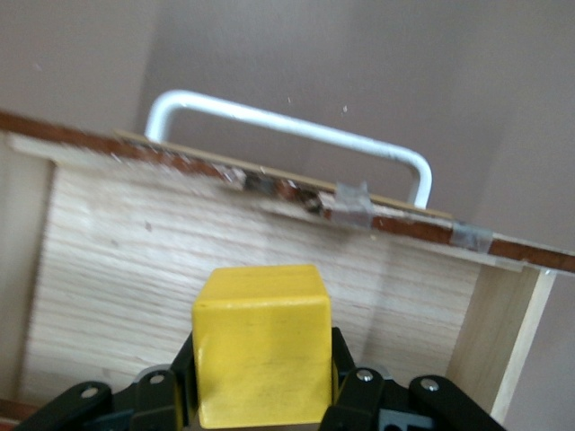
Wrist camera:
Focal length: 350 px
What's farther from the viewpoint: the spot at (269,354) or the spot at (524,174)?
spot at (524,174)
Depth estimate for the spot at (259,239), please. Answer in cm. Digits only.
23.7
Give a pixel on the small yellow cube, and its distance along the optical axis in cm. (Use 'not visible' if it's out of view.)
(261,355), 12.4 centimetres
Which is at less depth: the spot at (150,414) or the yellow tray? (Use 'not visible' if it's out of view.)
not visible
